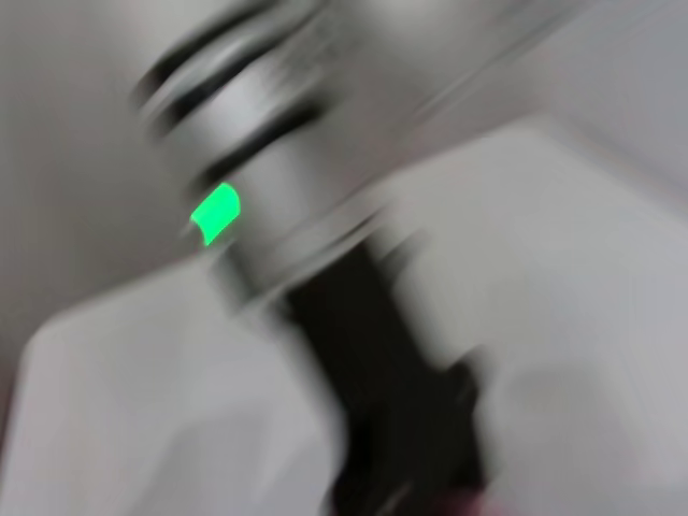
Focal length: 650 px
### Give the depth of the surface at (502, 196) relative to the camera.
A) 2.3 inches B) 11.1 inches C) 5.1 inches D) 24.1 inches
D)

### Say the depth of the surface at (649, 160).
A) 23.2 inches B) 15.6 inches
A)

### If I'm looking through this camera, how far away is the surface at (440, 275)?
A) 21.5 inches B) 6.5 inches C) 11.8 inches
A)

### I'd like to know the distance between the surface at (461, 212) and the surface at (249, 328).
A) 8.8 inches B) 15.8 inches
A)

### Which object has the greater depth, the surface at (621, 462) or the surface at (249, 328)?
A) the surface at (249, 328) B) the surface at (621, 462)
A)

